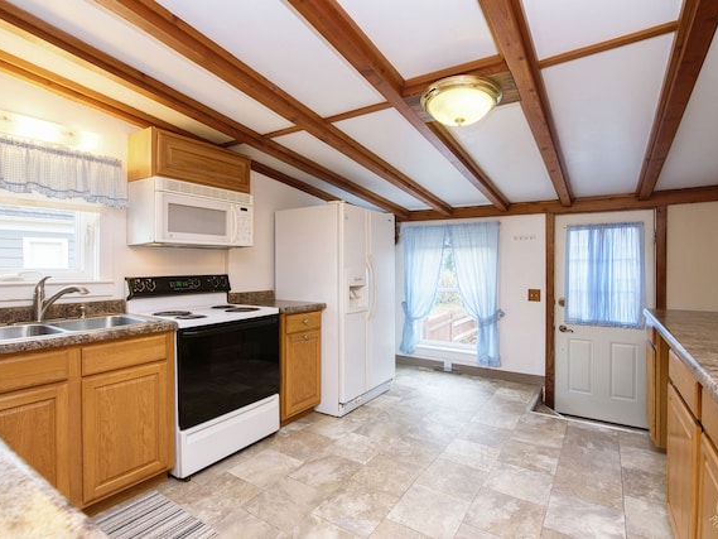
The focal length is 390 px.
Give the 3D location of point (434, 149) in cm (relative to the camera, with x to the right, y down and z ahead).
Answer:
(56, -88, 285)

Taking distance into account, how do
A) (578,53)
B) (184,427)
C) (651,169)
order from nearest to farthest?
(578,53)
(184,427)
(651,169)

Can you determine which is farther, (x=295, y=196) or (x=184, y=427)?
(x=295, y=196)

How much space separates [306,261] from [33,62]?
213cm

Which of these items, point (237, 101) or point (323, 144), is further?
point (323, 144)

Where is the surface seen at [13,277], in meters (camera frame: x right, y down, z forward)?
(-1.91, 0.04, 2.13)

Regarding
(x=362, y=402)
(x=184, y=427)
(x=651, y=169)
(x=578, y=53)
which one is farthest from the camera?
(x=362, y=402)

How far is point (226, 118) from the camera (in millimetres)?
2601

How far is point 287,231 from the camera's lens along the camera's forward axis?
11.5 feet

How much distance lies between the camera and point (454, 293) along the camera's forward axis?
4674 mm

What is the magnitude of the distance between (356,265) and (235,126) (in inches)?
56.9

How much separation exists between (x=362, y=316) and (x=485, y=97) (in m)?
2.13

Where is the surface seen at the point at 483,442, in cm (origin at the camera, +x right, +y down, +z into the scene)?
(89, 123, 276)

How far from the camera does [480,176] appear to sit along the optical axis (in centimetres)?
326

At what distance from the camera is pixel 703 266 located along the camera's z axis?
3483 millimetres

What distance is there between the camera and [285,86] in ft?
7.02

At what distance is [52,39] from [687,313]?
154 inches

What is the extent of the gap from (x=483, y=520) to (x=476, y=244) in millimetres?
3050

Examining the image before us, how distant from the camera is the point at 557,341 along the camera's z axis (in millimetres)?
4098

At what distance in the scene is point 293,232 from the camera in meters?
3.48

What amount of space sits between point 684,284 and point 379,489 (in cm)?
336

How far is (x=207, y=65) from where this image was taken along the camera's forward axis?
1.87 m

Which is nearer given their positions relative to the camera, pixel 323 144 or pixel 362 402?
pixel 323 144
